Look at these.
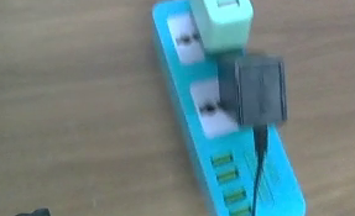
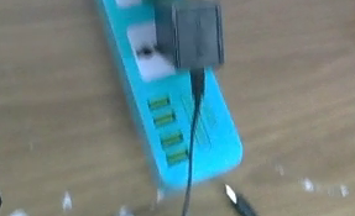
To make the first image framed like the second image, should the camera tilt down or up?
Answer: down
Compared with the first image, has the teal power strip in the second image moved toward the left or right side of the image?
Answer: left
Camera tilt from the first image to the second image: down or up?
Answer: down
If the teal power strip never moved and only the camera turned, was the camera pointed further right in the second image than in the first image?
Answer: yes
